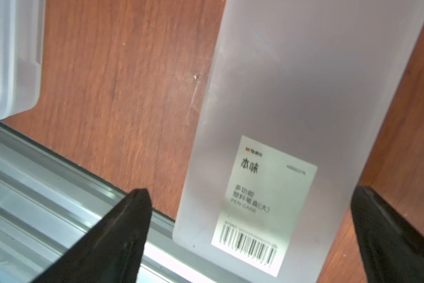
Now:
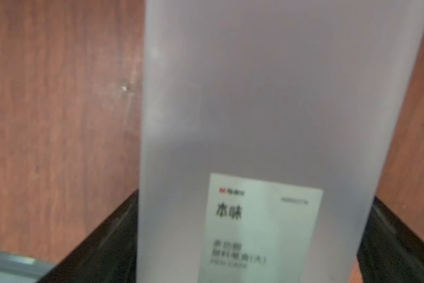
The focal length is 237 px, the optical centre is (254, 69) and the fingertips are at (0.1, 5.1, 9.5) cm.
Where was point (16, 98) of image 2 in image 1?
[129, 73]
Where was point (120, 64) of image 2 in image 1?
[194, 60]
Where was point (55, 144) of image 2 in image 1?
[146, 108]
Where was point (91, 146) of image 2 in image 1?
[168, 114]
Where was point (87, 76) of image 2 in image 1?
[173, 65]
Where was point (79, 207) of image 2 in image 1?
[153, 156]
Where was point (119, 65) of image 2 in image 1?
[194, 60]
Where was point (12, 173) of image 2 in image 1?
[117, 124]
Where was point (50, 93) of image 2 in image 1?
[149, 73]
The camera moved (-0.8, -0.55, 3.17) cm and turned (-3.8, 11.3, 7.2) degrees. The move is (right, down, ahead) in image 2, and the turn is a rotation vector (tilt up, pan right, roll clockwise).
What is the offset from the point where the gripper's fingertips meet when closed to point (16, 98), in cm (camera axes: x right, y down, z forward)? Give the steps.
Match in image 1: (129, 73)
Lens distortion: small
Without the rotation = (129, 73) rotated by (3.8, -11.3, -7.2) degrees = (62, 78)
Disparity in x = 62 - 16 = 46 px
Pixels from centre = 62 - 254 = -192 px
Depth = (focal length · move right - pixels from centre · move ahead) / disparity = (237 · (-0.8) - (-192) · 3.17) / 46 = (-189.6 - (-608.64)) / 46 = 419.04 / 46 = 9.1 cm
Right of the camera = (x - centre x) · depth / focal length = (16 - 254) · 9.1 / 237 = -9.1 cm
Down from the camera = (y - centre y) · depth / focal length = (98 - 69) · 9.1 / 237 = 1.1 cm
Offset = (right, down, depth) - fingertips = (-9.1, 1.1, 9.1) - (0.1, 5.1, 9.5) = (-9.2, -4.0, -0.4) cm
Between the fingers? no
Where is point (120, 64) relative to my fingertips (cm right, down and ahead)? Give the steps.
Match in image 1: (194, 60)
Lens distortion: small
Without the rotation = (194, 60) rotated by (3.8, -11.3, -7.2) degrees = (139, 54)
Disparity in x = 139 - 120 = 19 px
Pixels from centre = 139 - 254 = -115 px
Depth = (focal length · move right - pixels from centre · move ahead) / disparity = (237 · (-0.8) - (-115) · 3.17) / 19 = (-189.6 - (-364.55)) / 19 = 174.95 / 19 = 9.2 cm
Right of the camera = (x - centre x) · depth / focal length = (120 - 254) · 9.2 / 237 = -5.2 cm
Down from the camera = (y - centre y) · depth / focal length = (64 - 69) · 9.2 / 237 = -0.2 cm
Offset = (right, down, depth) - fingertips = (-5.2, -0.2, 9.2) - (0.1, 5.1, 9.5) = (-5.3, -5.3, -0.3) cm
Between the fingers? no
